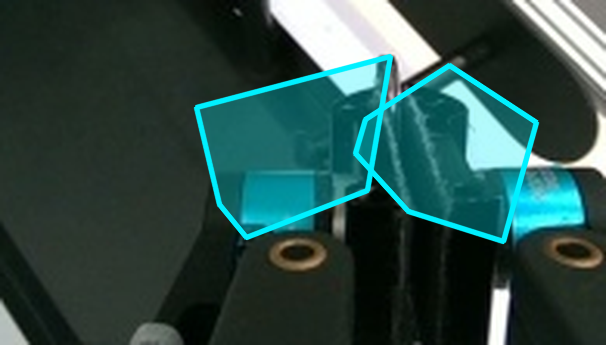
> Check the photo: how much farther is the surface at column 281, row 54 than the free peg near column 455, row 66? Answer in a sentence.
The range offset of the surface at column 281, row 54 beyond the free peg near column 455, row 66 is 0.193 m.
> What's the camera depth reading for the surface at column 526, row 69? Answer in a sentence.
Looking through the camera, the surface at column 526, row 69 is about 0.113 m away.
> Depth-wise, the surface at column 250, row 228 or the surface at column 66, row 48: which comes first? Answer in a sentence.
Of the surface at column 250, row 228 and the surface at column 66, row 48, nearest the camera position is the surface at column 250, row 228.
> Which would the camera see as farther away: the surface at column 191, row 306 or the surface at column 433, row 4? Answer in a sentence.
Ranking the surface at column 191, row 306 and the surface at column 433, row 4 by depth, the farther comes out as the surface at column 433, row 4.
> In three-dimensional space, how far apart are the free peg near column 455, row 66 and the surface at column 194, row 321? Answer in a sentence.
The distance separating the free peg near column 455, row 66 and the surface at column 194, row 321 is roughly 0.063 m.
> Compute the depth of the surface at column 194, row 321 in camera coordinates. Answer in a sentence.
The surface at column 194, row 321 appears at a camera distance of 0.077 m.
